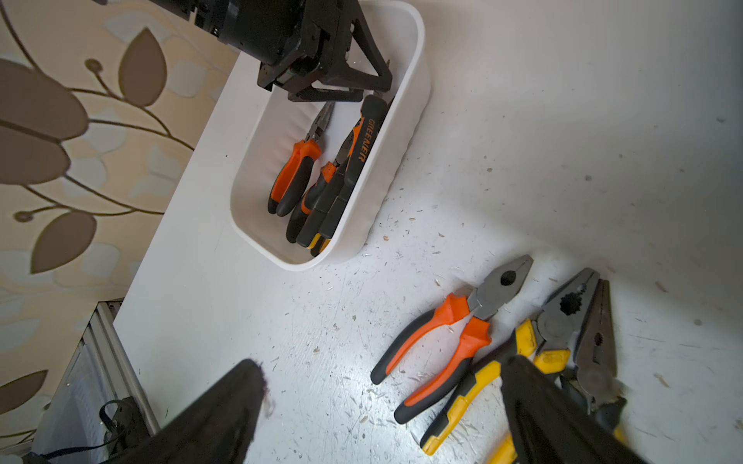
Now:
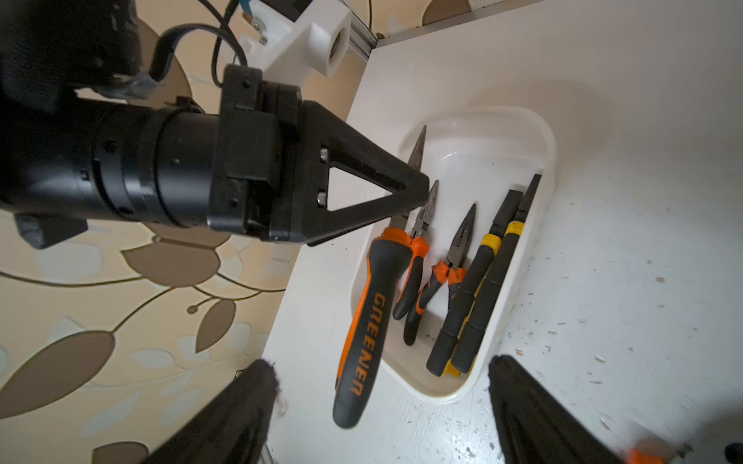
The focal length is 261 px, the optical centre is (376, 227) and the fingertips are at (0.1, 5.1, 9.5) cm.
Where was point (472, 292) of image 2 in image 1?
[346, 175]
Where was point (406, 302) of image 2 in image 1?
[290, 200]
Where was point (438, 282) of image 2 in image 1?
[325, 181]
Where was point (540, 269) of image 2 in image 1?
[411, 168]
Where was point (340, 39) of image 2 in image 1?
out of view
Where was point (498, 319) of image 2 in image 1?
[359, 189]
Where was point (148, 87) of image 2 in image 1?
out of view
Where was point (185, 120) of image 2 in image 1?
out of view
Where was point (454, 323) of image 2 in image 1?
[327, 201]
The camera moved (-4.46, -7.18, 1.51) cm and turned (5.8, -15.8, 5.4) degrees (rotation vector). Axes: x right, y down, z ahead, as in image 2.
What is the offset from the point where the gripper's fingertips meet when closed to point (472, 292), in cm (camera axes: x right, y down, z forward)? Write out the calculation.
Same point in image 1: (346, 175)
Lens distortion: small, but non-square pixels can throw off triangulation
Depth ~ 22.0 cm
Right of the camera ~ 8.0 cm
Down from the camera ~ 5.2 cm
From the fingertips = (right, down, depth) - fingertips = (8.0, 5.2, 22.0) - (0.1, 5.1, 9.5) = (7.9, 0.1, 12.5) cm
Would the fingertips close on that exact spot? no
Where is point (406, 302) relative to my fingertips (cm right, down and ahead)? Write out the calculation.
Same point in image 1: (290, 200)
Lens distortion: small, but non-square pixels can throw off triangulation
Depth ~ 28.9 cm
Right of the camera ~ 3.3 cm
Down from the camera ~ 7.8 cm
From the fingertips = (right, down, depth) - fingertips = (3.3, 7.8, 28.9) - (0.1, 5.1, 9.5) = (3.2, 2.7, 19.4) cm
Would the fingertips close on that exact spot? no
